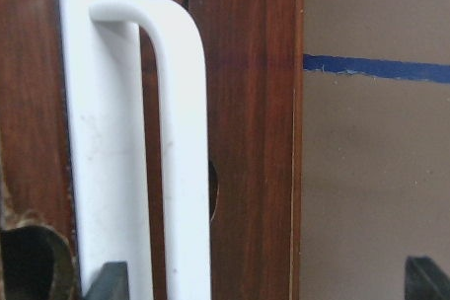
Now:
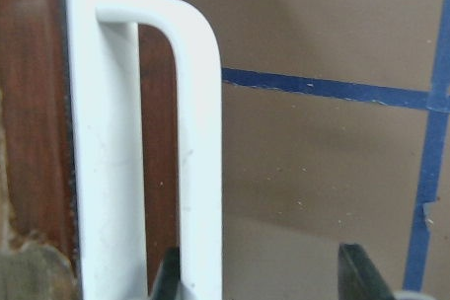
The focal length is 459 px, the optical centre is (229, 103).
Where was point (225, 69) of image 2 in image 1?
[359, 60]
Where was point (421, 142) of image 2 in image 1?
out of view
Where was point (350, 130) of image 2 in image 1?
out of view
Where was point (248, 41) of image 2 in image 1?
[390, 28]
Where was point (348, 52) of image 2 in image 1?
out of view
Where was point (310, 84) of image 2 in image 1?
out of view
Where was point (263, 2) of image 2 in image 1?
out of view
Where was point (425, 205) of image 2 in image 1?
out of view
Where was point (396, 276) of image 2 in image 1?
out of view
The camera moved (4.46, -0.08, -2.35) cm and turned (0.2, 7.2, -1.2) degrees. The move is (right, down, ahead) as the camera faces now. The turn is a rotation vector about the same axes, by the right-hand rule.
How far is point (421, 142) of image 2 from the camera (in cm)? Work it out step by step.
Same point in image 1: out of view, so can't triangulate
Depth ≈ 24.3 cm
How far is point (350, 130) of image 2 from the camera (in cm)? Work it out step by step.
Same point in image 1: out of view, so can't triangulate
Depth ≈ 25.9 cm
